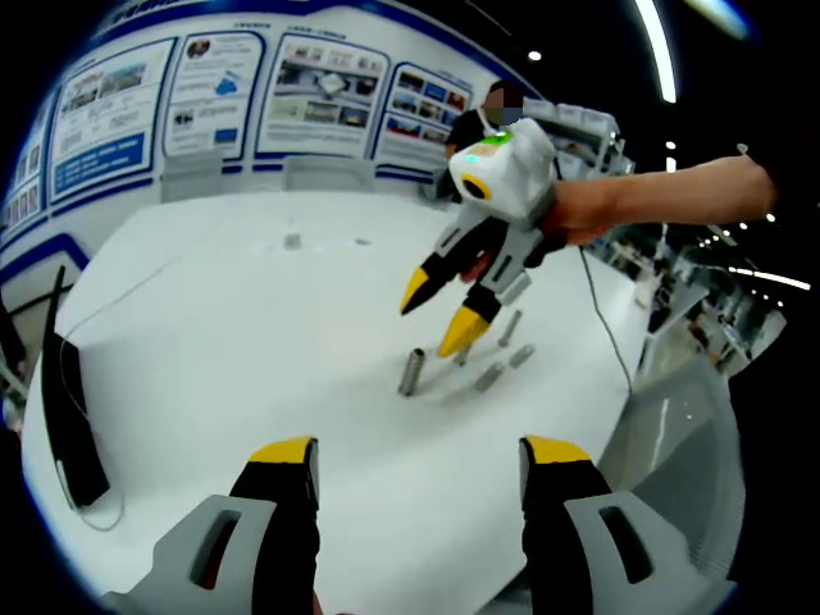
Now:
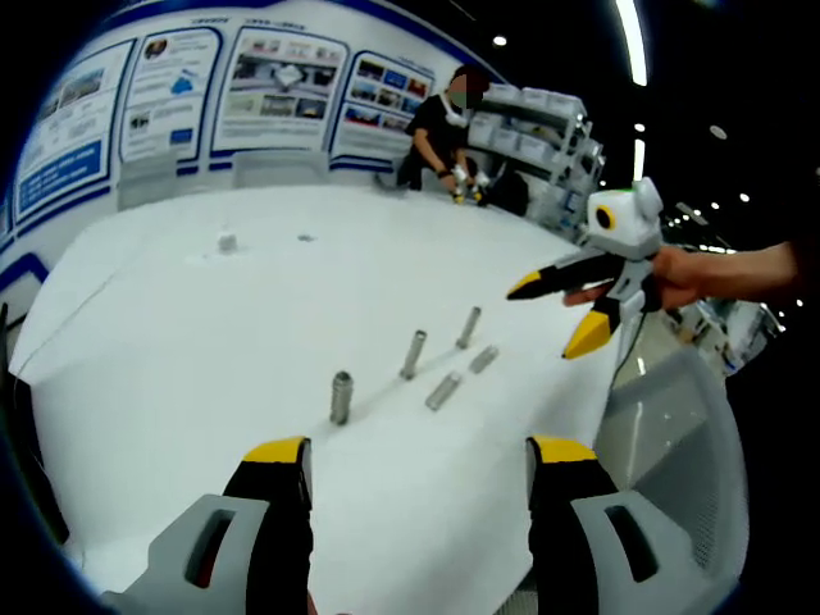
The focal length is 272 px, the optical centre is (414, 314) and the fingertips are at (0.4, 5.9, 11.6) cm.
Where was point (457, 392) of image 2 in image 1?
[500, 380]
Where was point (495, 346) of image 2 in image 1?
[531, 345]
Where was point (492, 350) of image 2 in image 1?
[529, 348]
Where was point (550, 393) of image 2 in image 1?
[576, 390]
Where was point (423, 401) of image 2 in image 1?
[472, 384]
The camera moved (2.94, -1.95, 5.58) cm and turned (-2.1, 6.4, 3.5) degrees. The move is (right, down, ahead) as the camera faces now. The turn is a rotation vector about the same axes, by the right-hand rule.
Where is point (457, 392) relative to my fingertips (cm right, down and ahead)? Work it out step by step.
In image 1: (500, 380)
Lens distortion: small
Corrected for the turn = (500, 380) rotated by (2.1, -6.4, -3.5) degrees = (470, 364)
Parallax in y = 364 − 392 = -28 px
Pixels from centre = 364 − 314 = 50 px
Depth = (focal length × move down − pixels from centre × move ahead) ÷ parallax = (272 × (-1.95) − 50 × 5.58) ÷ (-28) = (-530.4 − 279) ÷ (-28) = -809.4 ÷ (-28) = 28.9 cm
Right of the camera ≈ 4.8 cm
Down from the camera ≈ 8.7 cm
From the fingertips = (right, down, depth) − fingertips = (4.8, 8.7, 28.9) − (0.4, 5.9, 11.6) = (4.4, 2.8, 17.3) cm
Between the fingers? no
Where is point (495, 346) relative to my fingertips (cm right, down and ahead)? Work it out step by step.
In image 1: (531, 345)
Lens distortion: small
Corrected for the turn = (531, 345) rotated by (2.1, -6.4, -3.5) degrees = (498, 328)
Parallax in y = 328 − 346 = -18 px
Pixels from centre = 328 − 314 = 14 px
Depth = (focal length × move down − pixels from centre × move ahead) ÷ parallax = (272 × (-1.95) − 14 × 5.58) ÷ (-18) = (-530.4 − 78.12) ÷ (-18) = -608.52 ÷ (-18) = 33.8 cm
Right of the camera ≈ 10.4 cm
Down from the camera ≈ 4.2 cm
From the fingertips = (right, down, depth) − fingertips = (10.4, 4.2, 33.8) − (0.4, 5.9, 11.6) = (10.0, -1.7, 22.2) cm
Between the fingers? no
